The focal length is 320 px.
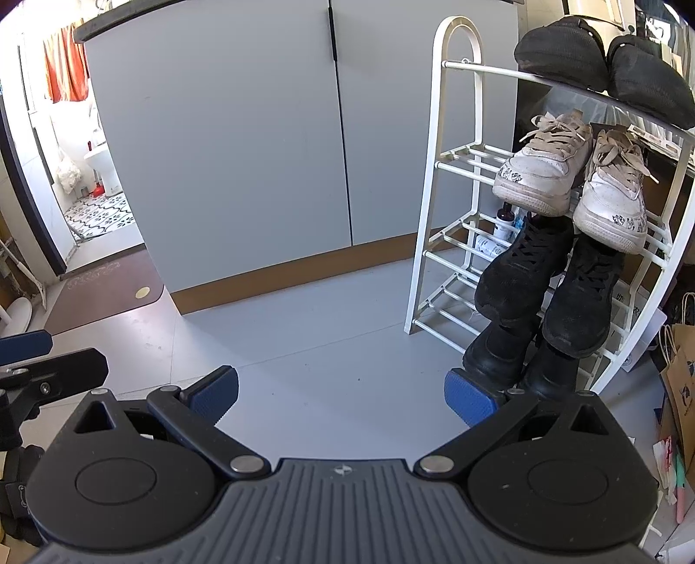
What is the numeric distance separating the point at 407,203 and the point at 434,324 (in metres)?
0.31

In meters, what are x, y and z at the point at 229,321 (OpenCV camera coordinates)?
(-0.296, 0.069, 0.785)

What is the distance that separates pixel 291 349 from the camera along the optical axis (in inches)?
27.82

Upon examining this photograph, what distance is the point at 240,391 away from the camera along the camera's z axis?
629 millimetres

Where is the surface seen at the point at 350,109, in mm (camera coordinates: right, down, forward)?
(11, -384, 592)

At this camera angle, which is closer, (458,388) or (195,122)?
(458,388)

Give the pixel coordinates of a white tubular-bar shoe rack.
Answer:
[461,143]

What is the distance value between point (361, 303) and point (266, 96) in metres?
0.53

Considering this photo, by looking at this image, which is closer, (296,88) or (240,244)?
(296,88)

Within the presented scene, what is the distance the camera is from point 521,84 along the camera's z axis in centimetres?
73.9

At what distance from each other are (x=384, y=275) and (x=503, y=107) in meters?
0.57

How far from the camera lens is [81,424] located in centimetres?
6.0

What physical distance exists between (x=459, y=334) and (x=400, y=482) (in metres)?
0.69

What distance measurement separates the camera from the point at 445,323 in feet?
2.35

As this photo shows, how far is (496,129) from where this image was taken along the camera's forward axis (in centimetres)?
69.8

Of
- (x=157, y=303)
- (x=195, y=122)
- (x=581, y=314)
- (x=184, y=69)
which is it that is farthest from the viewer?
(x=157, y=303)

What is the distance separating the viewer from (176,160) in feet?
1.81

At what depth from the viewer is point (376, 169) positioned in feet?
2.30

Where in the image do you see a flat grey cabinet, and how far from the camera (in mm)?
[226,143], 566 mm
